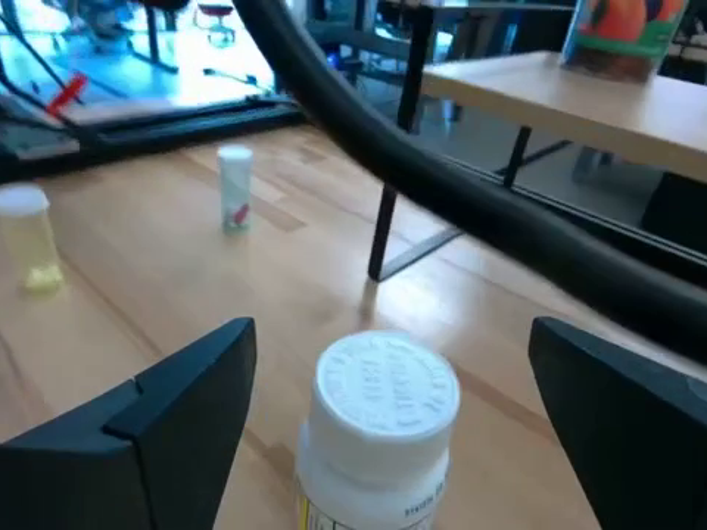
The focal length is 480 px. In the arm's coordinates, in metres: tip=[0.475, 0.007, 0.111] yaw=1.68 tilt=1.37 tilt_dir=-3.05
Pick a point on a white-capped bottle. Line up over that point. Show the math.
White-capped bottle: pixel (374, 417)
Spot straight below the gripper: (390, 425)
Error right in the picture ≈ -0.004 m
Error up in the picture ≈ 0.002 m
Picture right, in the arm's axes = (cos(yaw), sin(yaw)) = (cos(1.68), sin(1.68)) = (-0.109, 0.994)
Picture up, in the arm's axes = (-sin(yaw), cos(yaw)) = (-0.994, -0.109)
Move = error right · picture right + error up · picture up = -0.004 · (-0.109, 0.994) + 0.002 · (-0.994, -0.109) = (-0.002, -0.004) m
New position = tip + move = (0.475, 0.007) + (-0.002, -0.004) = (0.473, 0.003) m
Length of the move = √((-0.002)² + (-0.004)²) = 0.004 m
Lined up already (within 0.02 m)? 0.004 < 0.02, so yes
